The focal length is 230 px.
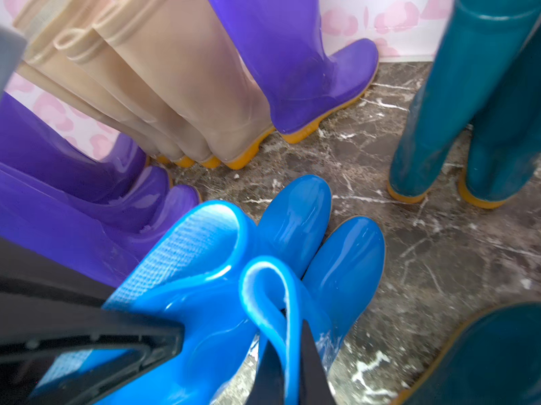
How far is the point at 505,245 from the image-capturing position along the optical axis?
0.26 metres

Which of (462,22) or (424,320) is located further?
(424,320)

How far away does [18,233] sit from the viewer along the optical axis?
0.23 metres

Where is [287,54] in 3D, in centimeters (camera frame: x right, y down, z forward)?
(2.3, -18.4, 30.1)

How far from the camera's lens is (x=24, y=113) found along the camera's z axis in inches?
14.79

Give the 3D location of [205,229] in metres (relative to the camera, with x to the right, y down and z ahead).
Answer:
(-0.026, 0.010, 0.093)

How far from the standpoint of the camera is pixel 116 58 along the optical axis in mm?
270

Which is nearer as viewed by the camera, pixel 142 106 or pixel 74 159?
pixel 142 106

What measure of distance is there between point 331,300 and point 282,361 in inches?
7.78

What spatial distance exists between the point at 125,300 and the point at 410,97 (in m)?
0.48

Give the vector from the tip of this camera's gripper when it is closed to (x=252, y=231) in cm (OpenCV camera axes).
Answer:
(-1.5, -4.0, 0.1)

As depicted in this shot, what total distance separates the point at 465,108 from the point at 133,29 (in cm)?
30.0

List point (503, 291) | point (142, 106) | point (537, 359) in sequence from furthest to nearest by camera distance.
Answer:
1. point (142, 106)
2. point (503, 291)
3. point (537, 359)

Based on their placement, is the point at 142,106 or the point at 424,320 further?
the point at 142,106

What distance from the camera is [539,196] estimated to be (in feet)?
0.88

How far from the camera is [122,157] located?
52.6 centimetres

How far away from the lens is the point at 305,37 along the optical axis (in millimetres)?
304

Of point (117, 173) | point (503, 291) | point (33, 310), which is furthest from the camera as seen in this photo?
point (117, 173)

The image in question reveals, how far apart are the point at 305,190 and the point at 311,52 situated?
0.18m

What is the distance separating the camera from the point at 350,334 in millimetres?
289

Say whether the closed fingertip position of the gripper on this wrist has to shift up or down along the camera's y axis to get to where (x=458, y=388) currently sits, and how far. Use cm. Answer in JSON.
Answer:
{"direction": "down", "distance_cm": 11.1}

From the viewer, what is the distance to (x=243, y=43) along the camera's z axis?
26.1 centimetres

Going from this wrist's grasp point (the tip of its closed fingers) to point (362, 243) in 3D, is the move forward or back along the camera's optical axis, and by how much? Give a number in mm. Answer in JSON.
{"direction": "forward", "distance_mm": 179}

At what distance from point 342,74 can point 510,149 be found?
0.27 meters

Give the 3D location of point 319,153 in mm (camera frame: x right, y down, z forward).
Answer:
(90, -83, 410)

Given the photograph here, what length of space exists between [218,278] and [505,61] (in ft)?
0.62

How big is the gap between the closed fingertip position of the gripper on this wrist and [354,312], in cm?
19.0
